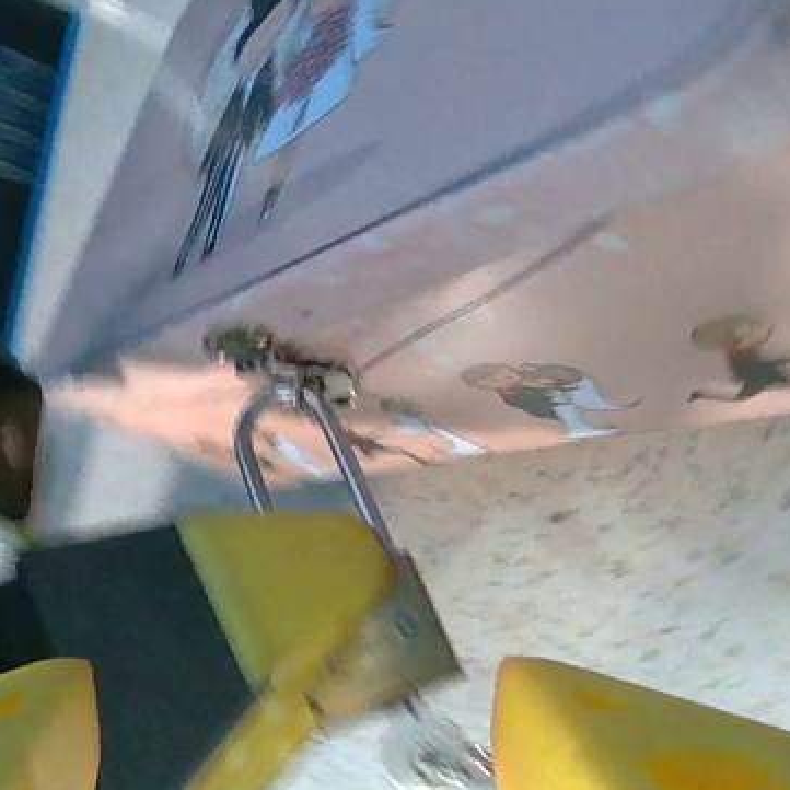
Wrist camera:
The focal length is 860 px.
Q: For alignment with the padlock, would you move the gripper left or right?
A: Right
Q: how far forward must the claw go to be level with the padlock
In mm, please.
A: 54 millimetres
